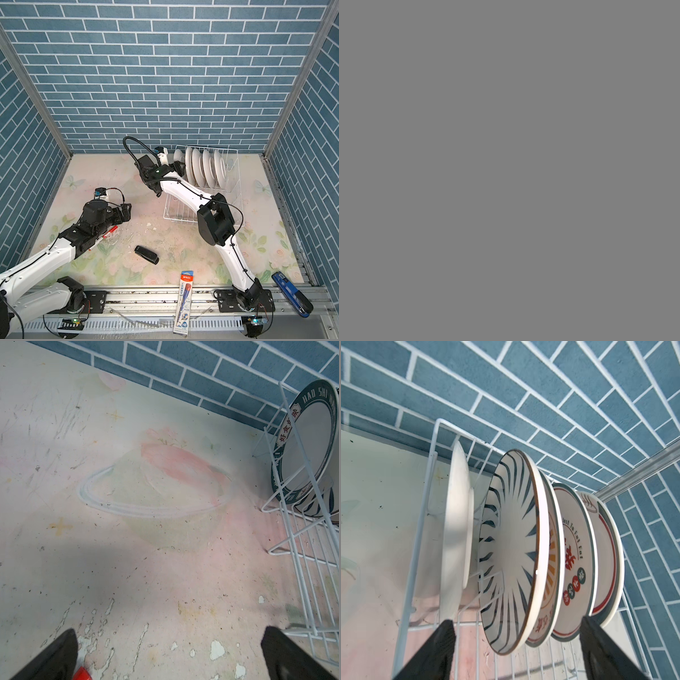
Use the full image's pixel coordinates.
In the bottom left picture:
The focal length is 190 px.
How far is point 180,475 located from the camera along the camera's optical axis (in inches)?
13.24

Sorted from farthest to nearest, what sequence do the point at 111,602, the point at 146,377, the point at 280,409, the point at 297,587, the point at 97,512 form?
the point at 280,409 → the point at 146,377 → the point at 297,587 → the point at 97,512 → the point at 111,602

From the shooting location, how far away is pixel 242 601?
258 mm

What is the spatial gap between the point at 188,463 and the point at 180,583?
208 mm

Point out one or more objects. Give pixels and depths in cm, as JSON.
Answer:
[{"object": "table", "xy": [23, 488], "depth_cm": 23.5}]

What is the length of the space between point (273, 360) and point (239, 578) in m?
0.429

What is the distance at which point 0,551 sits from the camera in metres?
0.196

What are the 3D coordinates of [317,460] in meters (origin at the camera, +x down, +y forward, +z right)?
(-0.068, 0.288, 0.218)

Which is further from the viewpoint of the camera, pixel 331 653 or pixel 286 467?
pixel 286 467

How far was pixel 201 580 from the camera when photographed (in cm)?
25.5

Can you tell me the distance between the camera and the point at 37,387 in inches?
12.79

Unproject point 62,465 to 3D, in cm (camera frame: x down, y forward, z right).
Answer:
(-5.7, 26.9, -14.8)

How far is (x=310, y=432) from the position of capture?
316mm

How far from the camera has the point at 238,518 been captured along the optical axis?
33.5cm

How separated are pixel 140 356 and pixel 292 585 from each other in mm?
498

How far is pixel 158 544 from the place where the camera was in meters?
0.259

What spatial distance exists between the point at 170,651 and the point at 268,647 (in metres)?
0.154

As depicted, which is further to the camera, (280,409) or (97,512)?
(280,409)
